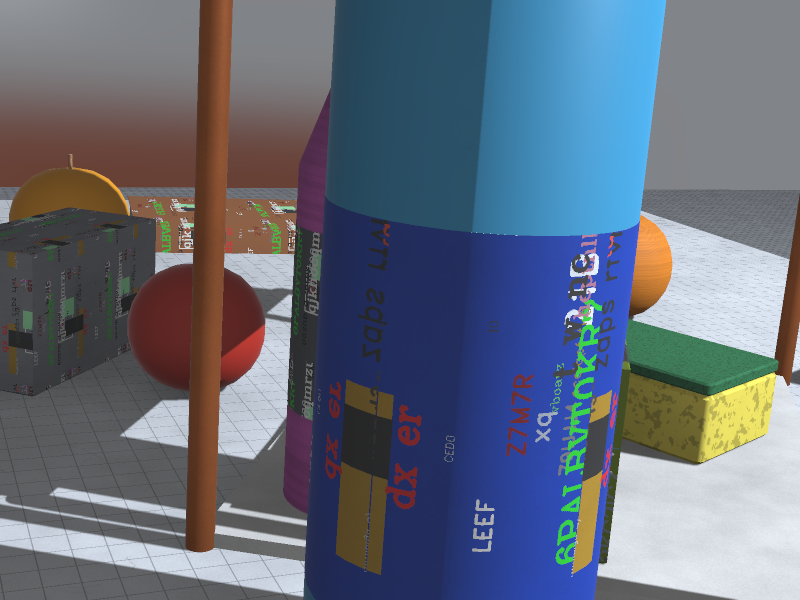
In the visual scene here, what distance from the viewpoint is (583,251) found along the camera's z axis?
11.76 inches

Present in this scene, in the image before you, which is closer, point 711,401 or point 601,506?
point 601,506

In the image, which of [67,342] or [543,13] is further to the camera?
[67,342]

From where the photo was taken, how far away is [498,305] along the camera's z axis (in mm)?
295

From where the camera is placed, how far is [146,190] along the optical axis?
4994 millimetres

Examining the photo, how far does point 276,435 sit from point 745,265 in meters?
0.618

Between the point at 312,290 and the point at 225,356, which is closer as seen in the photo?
the point at 312,290

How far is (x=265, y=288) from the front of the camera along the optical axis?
858 millimetres

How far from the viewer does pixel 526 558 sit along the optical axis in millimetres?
316

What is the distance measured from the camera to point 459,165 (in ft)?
0.944

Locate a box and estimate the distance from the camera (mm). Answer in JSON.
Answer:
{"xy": [68, 293], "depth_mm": 621}

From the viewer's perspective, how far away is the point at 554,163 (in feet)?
0.947

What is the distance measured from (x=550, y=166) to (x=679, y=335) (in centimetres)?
36.2

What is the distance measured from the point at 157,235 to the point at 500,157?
69.2 cm

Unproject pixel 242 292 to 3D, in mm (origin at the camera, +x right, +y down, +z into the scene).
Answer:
(-82, -4, 614)

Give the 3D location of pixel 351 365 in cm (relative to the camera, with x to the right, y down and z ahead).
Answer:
(-1.3, 1.7, 31.5)

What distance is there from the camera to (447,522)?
0.310 metres

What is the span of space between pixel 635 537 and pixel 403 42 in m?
0.264
